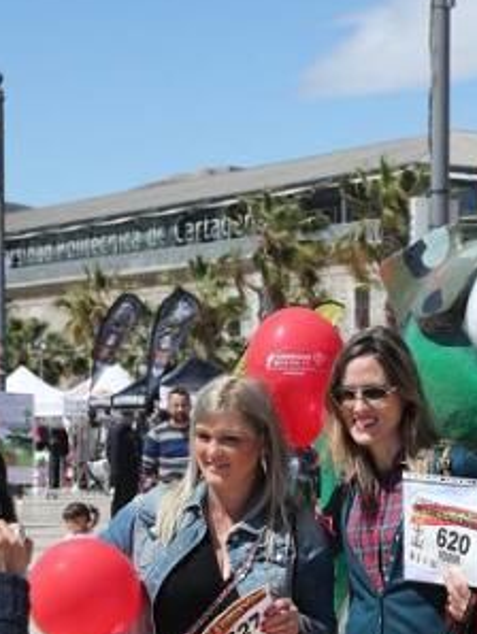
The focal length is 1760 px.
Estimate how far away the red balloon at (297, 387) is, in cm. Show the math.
Edge pixels: (320, 311), (289, 449)
Real size ≈ 35.7 cm
Size in pixels = √((320 - 289)² + (449 - 311)²) = 141 px
Distance = focal length × real size / size in pixels = 1760 × 35.7 / 141 = 445.6 cm
